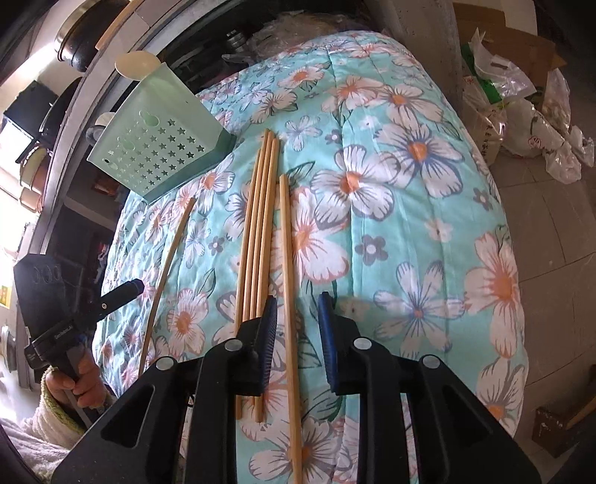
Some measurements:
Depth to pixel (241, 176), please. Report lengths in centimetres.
21.1 cm
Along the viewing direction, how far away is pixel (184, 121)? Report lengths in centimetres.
19.5 cm
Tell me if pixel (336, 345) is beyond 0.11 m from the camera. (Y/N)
N
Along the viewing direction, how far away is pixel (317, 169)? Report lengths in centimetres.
16.5 cm
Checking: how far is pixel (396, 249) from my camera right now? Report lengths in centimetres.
11.5 cm
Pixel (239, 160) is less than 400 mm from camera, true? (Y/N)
Y
